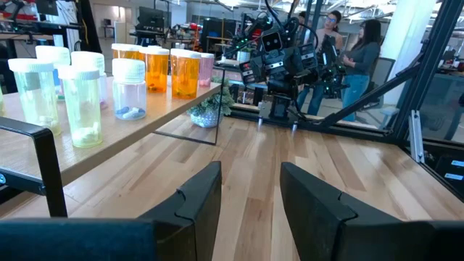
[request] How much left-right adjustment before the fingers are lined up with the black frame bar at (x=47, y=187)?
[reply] Left by 13.4cm.
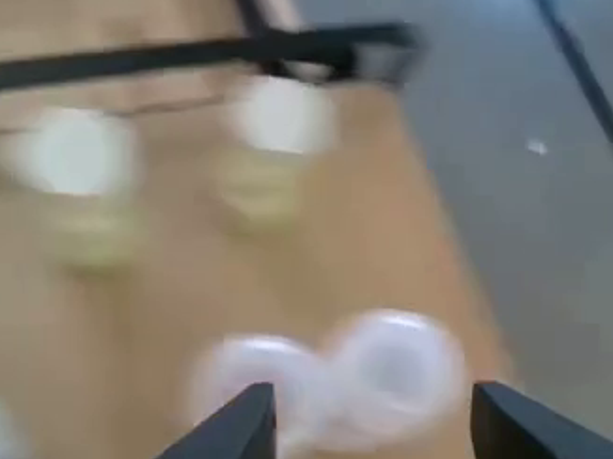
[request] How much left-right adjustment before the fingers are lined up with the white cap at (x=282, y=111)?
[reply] Left by 2.3cm.
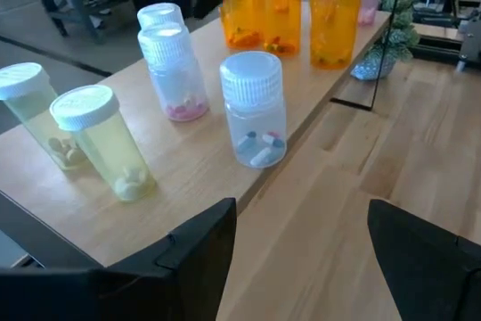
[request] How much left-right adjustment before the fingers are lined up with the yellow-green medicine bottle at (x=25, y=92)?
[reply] Left by 14.5cm.
